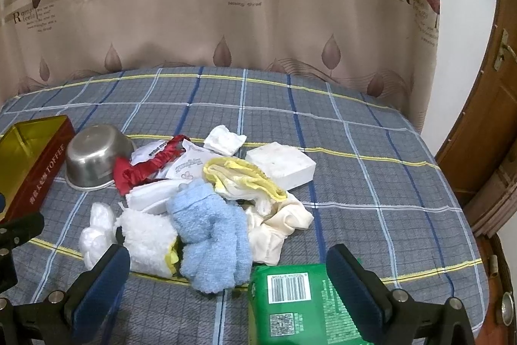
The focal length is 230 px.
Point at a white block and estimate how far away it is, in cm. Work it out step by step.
Pixel: (287, 166)
Endpoints: (262, 146), (307, 182)
Size in pixels = √((307 − 262)² + (182 − 146)²) = 58 px
Real size ≈ 7.8 cm
Depth = focal length × real size / size in pixels = 230 × 7.8 / 58 = 30.9 cm
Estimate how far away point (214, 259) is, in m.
0.190
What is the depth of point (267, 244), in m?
0.217
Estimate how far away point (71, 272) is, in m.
0.204
